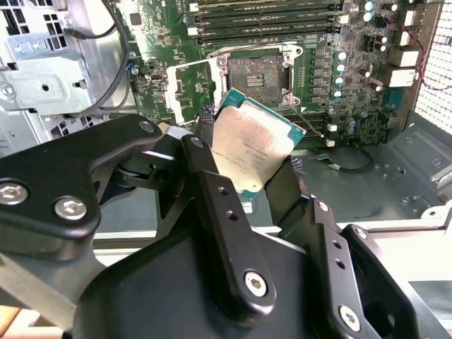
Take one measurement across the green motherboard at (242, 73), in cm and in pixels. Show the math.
Physical span ≈ 26.9 cm
Opposite edges: (137, 73), (378, 73)
Apparent span = 378 - 137 = 241 px
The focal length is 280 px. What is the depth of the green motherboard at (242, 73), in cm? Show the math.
Distance from the camera = focal length * physical span / apparent span = 280 * 26.9 / 241 = 31.3 cm
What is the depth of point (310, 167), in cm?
33.1
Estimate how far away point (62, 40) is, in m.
0.301
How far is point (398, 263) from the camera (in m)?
0.247
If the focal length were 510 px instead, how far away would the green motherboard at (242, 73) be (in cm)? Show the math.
Distance from the camera = focal length * physical span / apparent span = 510 * 26.9 / 241 = 56.9 cm
